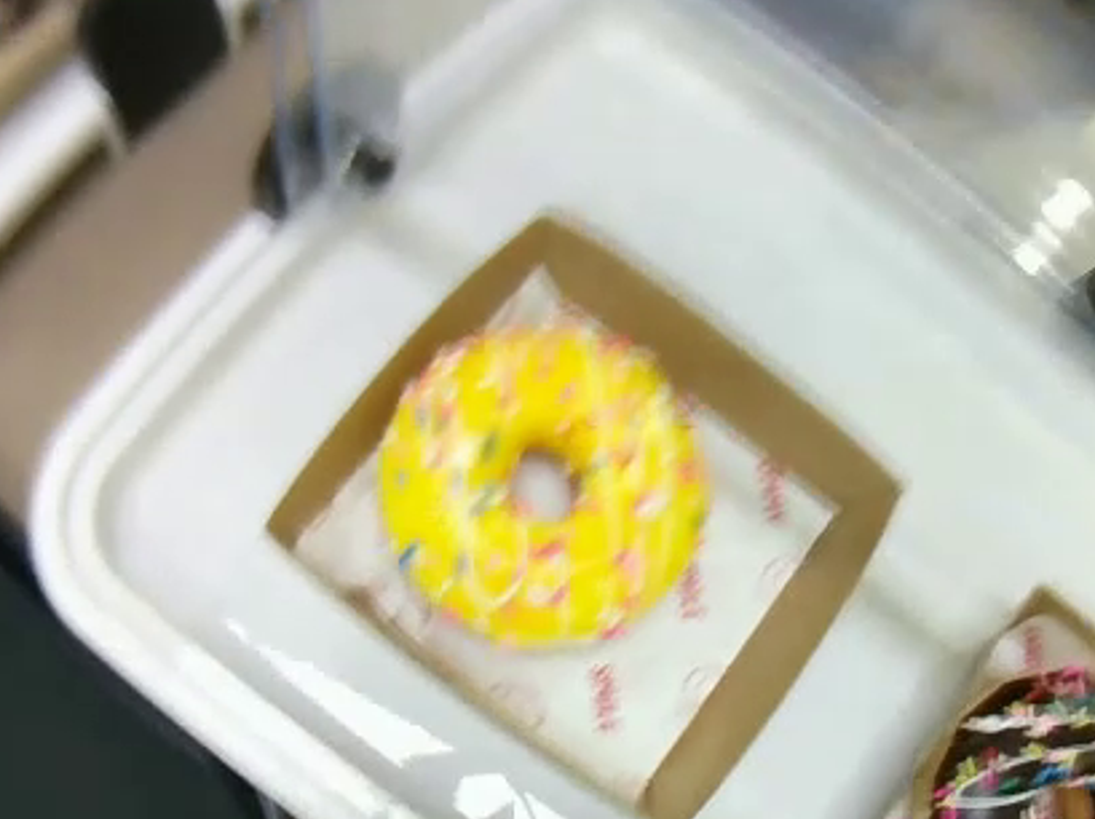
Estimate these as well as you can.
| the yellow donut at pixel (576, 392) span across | 3.5 inches |
